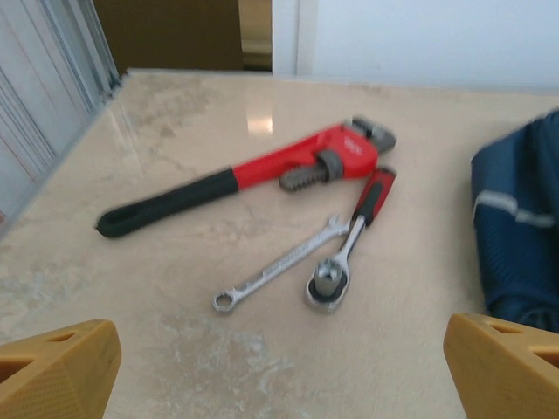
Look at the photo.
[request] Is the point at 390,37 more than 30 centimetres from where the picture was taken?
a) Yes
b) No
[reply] a
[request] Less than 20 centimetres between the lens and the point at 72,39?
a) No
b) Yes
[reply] a
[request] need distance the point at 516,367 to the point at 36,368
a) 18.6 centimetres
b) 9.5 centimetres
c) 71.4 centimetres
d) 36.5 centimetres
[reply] b
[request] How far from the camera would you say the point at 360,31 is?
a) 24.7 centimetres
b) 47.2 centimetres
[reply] b
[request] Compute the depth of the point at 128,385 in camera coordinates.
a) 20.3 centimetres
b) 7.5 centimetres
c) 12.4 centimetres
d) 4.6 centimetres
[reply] a
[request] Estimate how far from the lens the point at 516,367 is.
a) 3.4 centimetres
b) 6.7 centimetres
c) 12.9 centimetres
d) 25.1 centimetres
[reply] b
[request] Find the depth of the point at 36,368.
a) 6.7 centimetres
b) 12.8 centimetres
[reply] a
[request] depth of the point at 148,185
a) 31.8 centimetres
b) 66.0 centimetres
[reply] a
